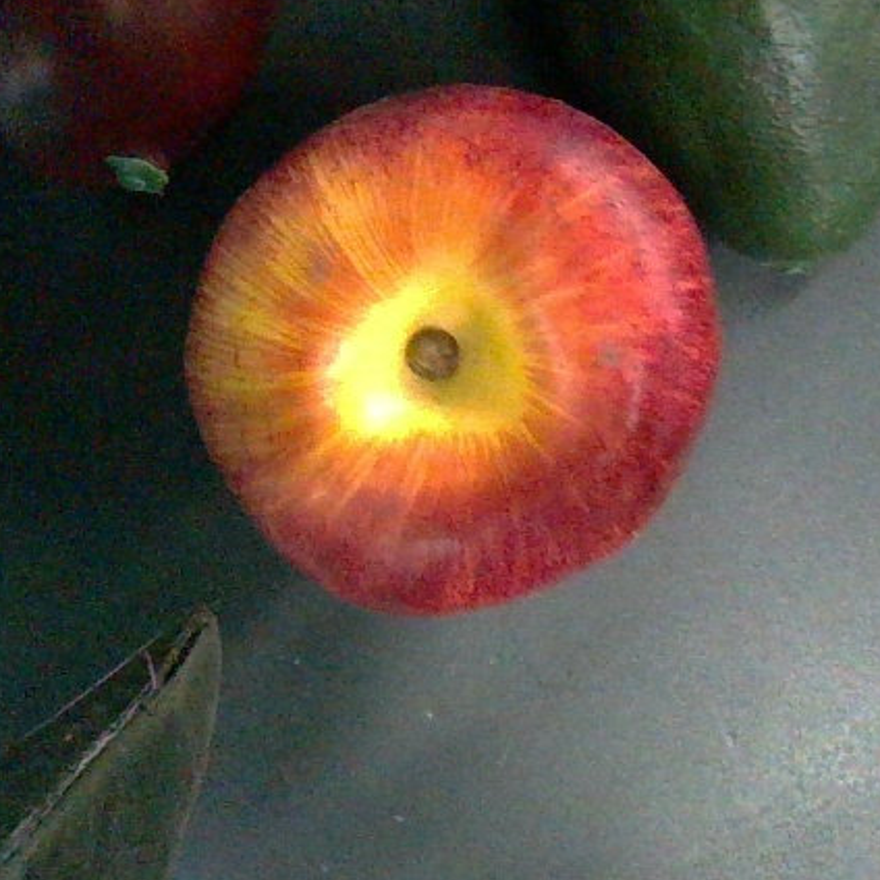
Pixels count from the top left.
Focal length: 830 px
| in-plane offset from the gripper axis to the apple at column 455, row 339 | left 1 cm / up 3 cm |
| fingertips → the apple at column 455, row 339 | 4 cm |
